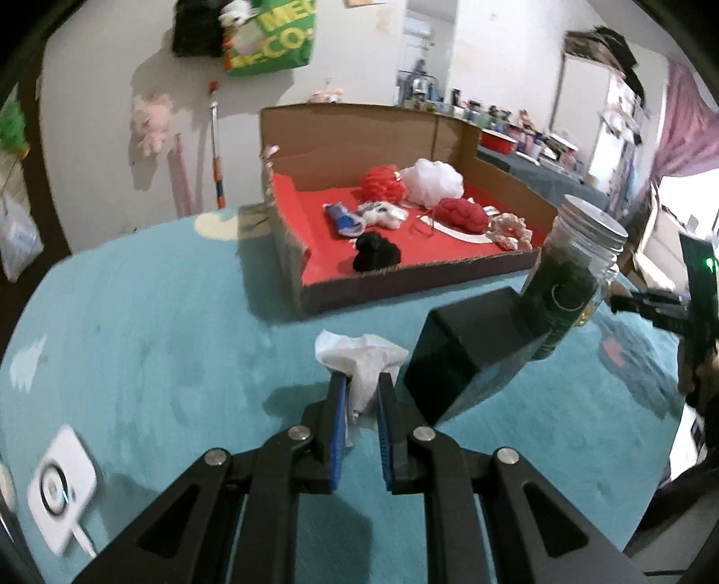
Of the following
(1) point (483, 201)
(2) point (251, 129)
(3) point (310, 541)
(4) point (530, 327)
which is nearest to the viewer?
(3) point (310, 541)

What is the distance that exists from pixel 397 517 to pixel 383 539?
0.014 meters

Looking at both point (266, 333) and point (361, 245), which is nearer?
point (266, 333)

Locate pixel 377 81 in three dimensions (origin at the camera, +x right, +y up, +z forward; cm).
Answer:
(7.8, 104.9, 92.8)

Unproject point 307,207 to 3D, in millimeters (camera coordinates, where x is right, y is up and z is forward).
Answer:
(-69, 136, 339)

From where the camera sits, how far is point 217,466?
6.2 centimetres

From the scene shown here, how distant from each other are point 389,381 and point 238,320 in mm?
137

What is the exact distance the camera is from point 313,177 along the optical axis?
1.219ft

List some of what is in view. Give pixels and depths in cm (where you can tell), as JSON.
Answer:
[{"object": "crumpled white tissue", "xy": [360, 360], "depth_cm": 12.3}, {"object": "black box", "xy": [467, 354], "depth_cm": 11.3}, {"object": "green bag", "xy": [269, 40]}, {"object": "cardboard tray", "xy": [405, 279], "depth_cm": 20.9}]

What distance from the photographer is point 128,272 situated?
23.0cm

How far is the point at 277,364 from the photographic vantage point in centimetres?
17.5

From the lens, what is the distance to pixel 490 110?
1.095 m

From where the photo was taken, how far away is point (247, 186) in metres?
1.087

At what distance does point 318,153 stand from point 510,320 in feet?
1.141

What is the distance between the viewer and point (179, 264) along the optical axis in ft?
0.800

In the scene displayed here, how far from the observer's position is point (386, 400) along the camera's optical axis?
0.327 ft

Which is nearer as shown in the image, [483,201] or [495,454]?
[495,454]

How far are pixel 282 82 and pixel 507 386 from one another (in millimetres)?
1258
